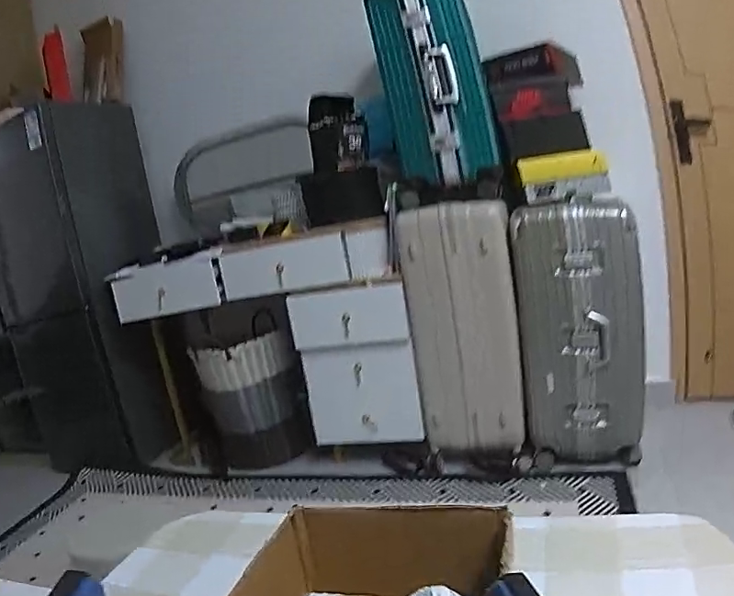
Prompt: Tell me the distance from the camera to the point at (x=70, y=424). (in metres)
Response: 1.91

Prompt: Need to know how much deeper the point at (x=650, y=201) is than the point at (x=581, y=203). (in metres)
Response: 0.35

Prompt: Any idea how far the point at (x=458, y=224) is from the point at (x=57, y=469), in metres?
Response: 1.84

